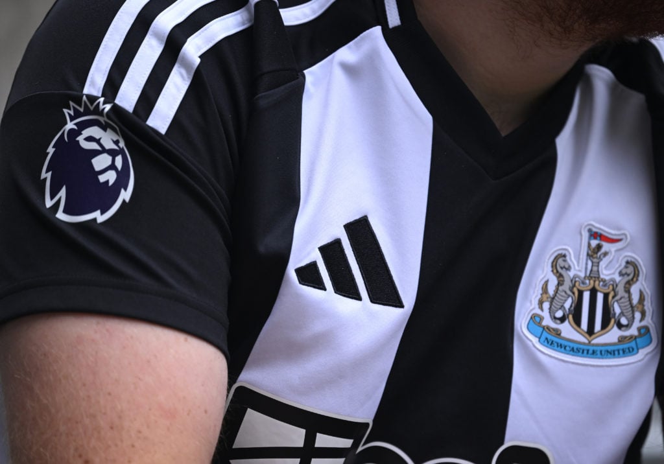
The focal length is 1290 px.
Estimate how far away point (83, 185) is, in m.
0.713
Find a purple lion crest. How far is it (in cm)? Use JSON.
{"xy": [87, 166], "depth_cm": 71.6}
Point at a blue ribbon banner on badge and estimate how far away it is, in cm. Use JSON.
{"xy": [586, 348], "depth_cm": 88.9}
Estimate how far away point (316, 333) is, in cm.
79.0
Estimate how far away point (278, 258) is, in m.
0.767
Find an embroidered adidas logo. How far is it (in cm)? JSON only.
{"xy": [343, 270], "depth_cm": 80.2}
